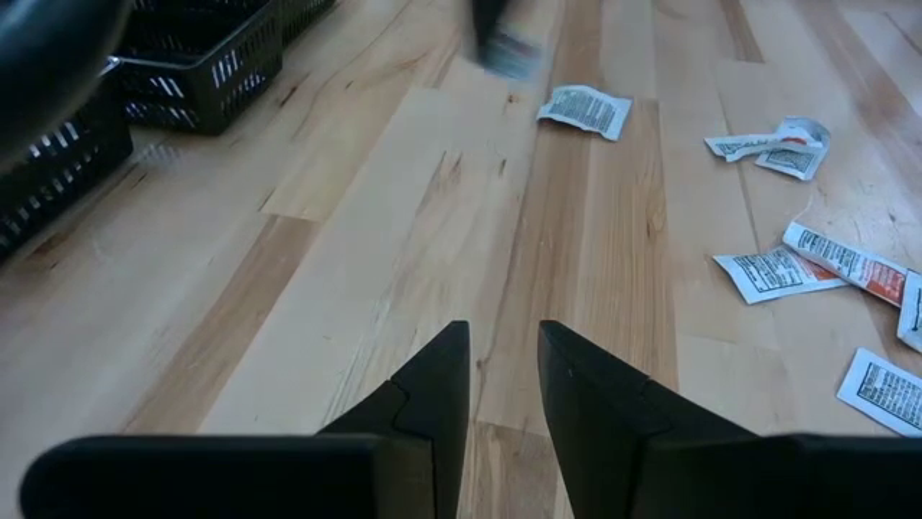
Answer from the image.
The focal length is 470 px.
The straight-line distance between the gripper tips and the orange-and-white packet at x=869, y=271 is 22.0cm.
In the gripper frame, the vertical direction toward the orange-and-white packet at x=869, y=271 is down.
